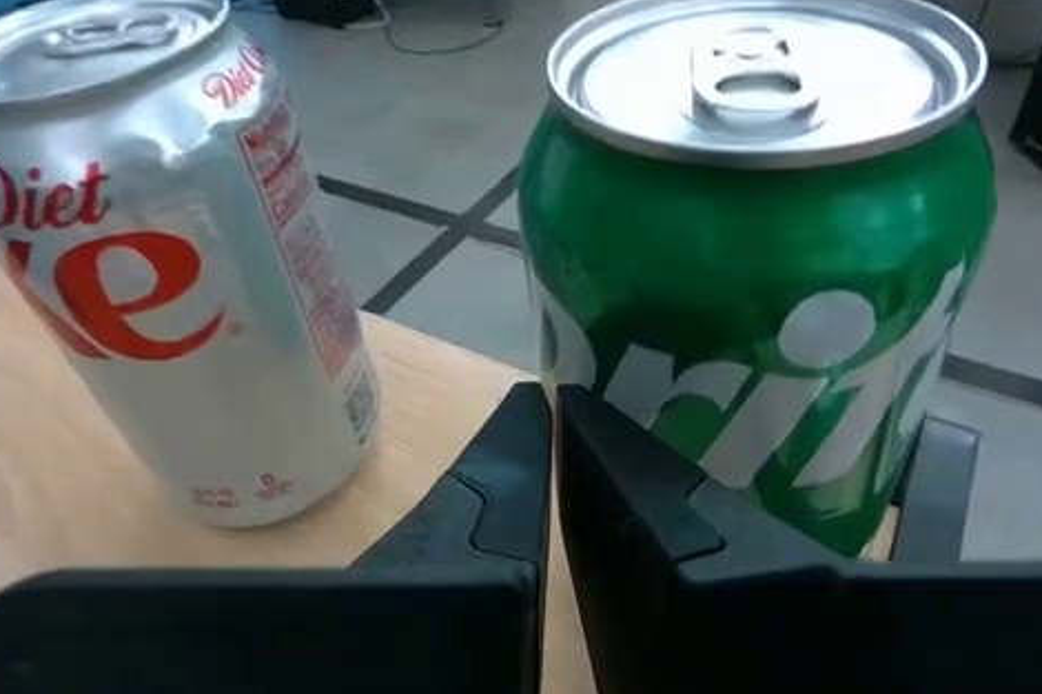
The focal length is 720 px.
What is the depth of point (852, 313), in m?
0.089
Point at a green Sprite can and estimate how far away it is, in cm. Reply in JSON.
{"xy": [759, 167], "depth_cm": 8.4}
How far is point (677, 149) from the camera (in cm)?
8.7
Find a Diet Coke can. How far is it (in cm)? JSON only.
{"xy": [125, 169], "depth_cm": 12.2}
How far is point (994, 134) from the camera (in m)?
2.009
